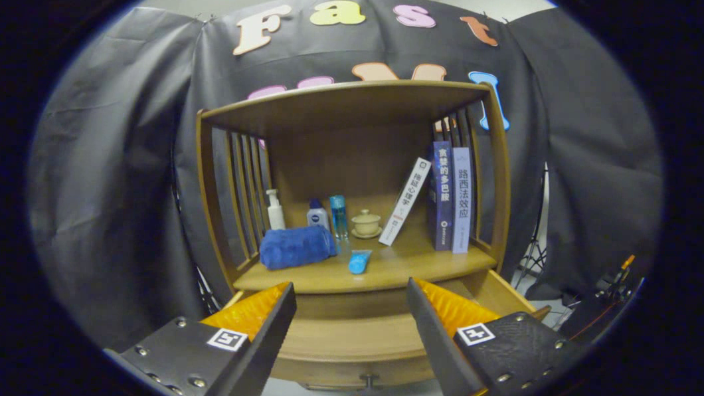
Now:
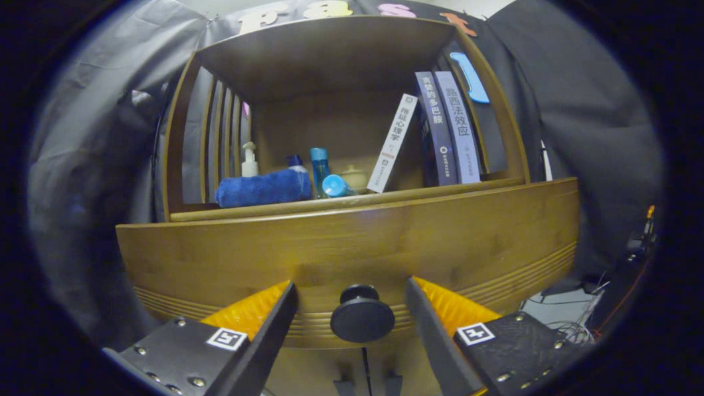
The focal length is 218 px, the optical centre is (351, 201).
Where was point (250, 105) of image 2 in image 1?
[265, 141]
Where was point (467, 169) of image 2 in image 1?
[459, 243]
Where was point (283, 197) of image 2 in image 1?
[314, 256]
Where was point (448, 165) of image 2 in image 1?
[445, 236]
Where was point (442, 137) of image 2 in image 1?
[445, 213]
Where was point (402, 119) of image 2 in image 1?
[414, 185]
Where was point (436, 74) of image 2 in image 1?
[453, 151]
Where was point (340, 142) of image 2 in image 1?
[356, 178]
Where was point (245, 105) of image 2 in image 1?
[261, 142]
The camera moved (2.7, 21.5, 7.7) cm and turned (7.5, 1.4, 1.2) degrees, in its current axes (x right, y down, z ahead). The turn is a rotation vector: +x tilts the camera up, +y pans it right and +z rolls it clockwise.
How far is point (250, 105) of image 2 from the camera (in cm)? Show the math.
Match in image 1: (265, 141)
Lens distortion: too large to triangulate
Depth by eye ≈ 57.9 cm
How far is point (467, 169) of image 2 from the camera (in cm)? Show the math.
Match in image 1: (459, 243)
Lens distortion: too large to triangulate
Depth by eye ≈ 33.1 cm
